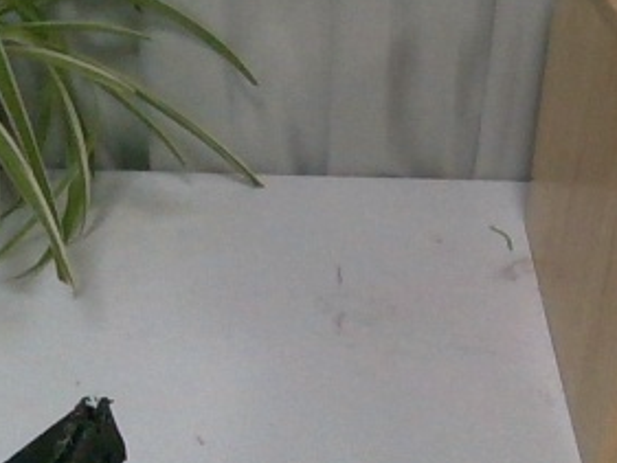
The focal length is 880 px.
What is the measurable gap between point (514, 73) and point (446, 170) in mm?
103

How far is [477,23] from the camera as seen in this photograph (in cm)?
62.6

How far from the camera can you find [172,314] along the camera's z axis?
56.0 centimetres

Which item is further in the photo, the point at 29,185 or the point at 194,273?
the point at 194,273

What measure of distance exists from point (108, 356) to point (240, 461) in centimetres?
11.9

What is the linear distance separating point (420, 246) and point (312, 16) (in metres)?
0.185

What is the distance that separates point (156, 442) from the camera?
468 mm

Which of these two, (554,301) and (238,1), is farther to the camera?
(238,1)

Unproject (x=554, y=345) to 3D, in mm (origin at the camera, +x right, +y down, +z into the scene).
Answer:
(150, 69, 524)

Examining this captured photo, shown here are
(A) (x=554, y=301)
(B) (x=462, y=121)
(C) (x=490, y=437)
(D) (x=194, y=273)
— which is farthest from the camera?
(B) (x=462, y=121)

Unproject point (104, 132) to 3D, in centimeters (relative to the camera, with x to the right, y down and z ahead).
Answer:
(-16.1, -7.9, 71.2)

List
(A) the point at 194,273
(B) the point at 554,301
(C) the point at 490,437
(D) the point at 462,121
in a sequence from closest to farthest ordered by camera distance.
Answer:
(C) the point at 490,437
(B) the point at 554,301
(A) the point at 194,273
(D) the point at 462,121

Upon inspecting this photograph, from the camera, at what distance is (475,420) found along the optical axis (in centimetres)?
47.5

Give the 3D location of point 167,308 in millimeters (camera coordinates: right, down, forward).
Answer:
(-89, 49, 567)

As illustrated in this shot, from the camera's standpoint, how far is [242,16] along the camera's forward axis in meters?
0.643

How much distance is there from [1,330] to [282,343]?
172 millimetres

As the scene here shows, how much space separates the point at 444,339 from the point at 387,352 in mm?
38

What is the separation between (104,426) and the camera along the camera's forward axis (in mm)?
102

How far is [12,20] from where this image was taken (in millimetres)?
614

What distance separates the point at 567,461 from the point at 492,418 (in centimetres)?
4.8

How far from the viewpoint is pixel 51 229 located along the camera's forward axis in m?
0.505

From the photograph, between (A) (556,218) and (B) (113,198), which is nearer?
(A) (556,218)

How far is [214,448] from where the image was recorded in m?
0.462
